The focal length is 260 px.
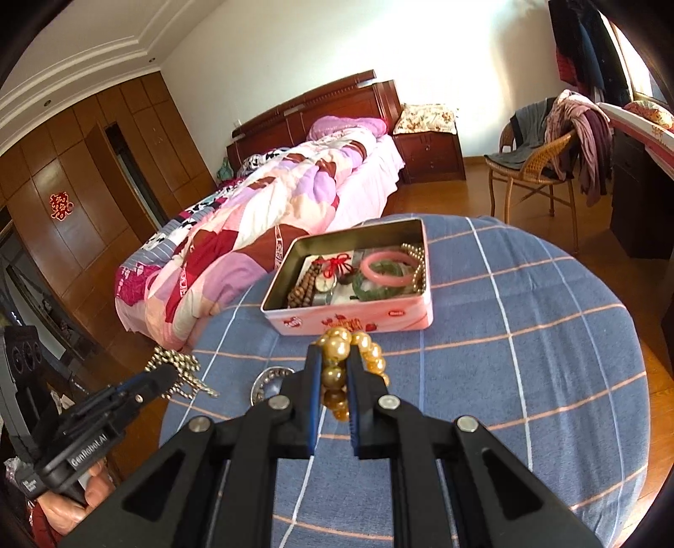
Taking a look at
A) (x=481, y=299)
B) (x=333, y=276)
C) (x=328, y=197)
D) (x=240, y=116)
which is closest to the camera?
(x=481, y=299)

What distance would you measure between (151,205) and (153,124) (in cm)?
114.6

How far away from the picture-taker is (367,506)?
14.4 cm

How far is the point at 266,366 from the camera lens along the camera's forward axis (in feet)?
0.982

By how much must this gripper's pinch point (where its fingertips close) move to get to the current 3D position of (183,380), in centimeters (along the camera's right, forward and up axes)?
(-11.4, 3.8, -3.5)

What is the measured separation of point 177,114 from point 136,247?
197.6 centimetres

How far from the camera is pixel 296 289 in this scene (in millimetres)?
333

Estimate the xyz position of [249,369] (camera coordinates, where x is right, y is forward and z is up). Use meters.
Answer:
(-0.099, 0.301, -0.103)

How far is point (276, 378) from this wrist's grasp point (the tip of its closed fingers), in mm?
165

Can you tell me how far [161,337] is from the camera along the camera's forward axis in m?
0.842

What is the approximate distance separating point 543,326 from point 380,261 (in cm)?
21.9

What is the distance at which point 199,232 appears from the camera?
3.015 ft

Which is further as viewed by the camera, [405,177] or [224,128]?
[224,128]

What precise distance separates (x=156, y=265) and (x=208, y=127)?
2.627 meters

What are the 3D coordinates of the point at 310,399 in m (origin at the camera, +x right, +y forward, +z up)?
(-0.006, 0.081, -0.038)

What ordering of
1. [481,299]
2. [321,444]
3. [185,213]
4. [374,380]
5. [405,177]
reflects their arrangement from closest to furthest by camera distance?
[374,380] → [321,444] → [481,299] → [185,213] → [405,177]

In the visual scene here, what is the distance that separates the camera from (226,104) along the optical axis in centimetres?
235.1

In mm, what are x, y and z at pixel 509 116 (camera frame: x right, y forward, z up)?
(1555, 1444, 1477)

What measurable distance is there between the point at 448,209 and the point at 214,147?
3.014 metres

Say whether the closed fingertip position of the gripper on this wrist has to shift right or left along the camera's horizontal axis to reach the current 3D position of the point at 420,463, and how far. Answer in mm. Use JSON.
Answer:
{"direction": "right", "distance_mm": 22}

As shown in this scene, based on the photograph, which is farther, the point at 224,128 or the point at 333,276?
the point at 224,128

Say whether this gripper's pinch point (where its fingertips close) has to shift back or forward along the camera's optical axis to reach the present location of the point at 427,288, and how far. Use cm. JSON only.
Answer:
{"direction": "forward", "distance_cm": 10.6}

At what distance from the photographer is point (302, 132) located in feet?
7.073

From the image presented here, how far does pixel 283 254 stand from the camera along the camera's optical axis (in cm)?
71.8

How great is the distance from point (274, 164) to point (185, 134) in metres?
2.468

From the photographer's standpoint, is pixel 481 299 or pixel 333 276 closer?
pixel 481 299

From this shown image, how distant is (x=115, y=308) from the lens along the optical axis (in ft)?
6.983
